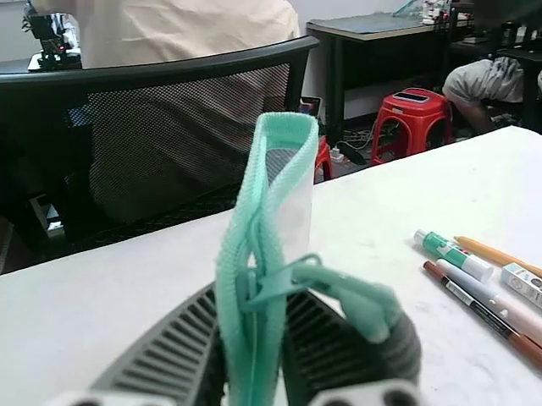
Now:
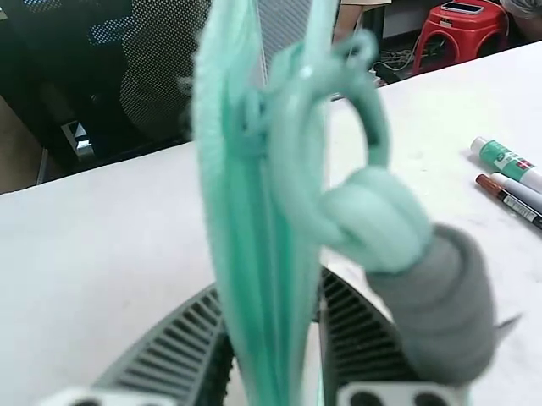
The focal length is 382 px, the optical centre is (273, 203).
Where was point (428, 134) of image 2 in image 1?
[378, 224]
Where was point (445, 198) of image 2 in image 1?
[395, 284]
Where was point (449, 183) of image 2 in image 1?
[397, 270]
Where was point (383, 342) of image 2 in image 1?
on the gripper
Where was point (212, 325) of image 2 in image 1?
on the gripper
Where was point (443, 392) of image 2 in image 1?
on the gripper
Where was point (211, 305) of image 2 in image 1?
on the gripper
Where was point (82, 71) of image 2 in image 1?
[58, 155]
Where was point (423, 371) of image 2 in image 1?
on the gripper
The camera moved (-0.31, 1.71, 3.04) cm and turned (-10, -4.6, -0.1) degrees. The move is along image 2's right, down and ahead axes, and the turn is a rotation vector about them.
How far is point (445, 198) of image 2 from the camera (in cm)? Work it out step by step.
In image 1: (395, 284)
Lens distortion: small
With the camera's turn undone = (395, 284) rotated by (10, 4.6, 0.1) degrees = (427, 218)
Shift in y = 218 − 198 = 20 px
Pixels from centre = 218 − 203 = 15 px
Depth = (focal length × move down − pixels from centre × move ahead) ÷ shift = (382 × 1.71 − 15 × 3.04) ÷ 20 = (653.22 − 45.6) ÷ 20 = 607.62 ÷ 20 = 30.4 cm
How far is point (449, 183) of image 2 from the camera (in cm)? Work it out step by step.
In image 1: (397, 270)
Lens distortion: small
With the camera's turn undone = (397, 270) rotated by (10, 4.6, 0.1) degrees = (430, 204)
Shift in y = 204 − 183 = 21 px
Pixels from centre = 204 − 203 = 1 px
Depth = (focal length × move down − pixels from centre × move ahead) ÷ shift = (382 × 1.71 − 1 × 3.04) ÷ 21 = (653.22 − 3.04) ÷ 21 = 650.18 ÷ 21 = 31.0 cm
